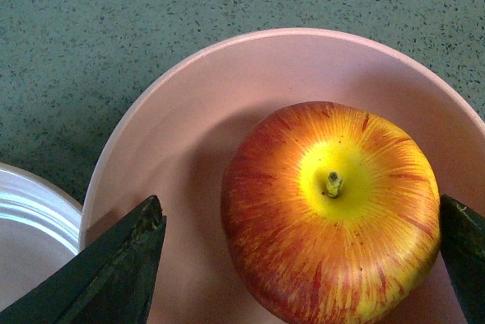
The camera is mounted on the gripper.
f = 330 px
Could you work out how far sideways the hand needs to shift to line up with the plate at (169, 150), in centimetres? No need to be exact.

Left: 5 centimetres

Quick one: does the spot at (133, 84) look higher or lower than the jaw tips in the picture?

Higher

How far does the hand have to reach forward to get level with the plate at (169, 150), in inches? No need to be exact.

Roughly 1 inch

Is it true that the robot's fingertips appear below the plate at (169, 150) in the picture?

Yes

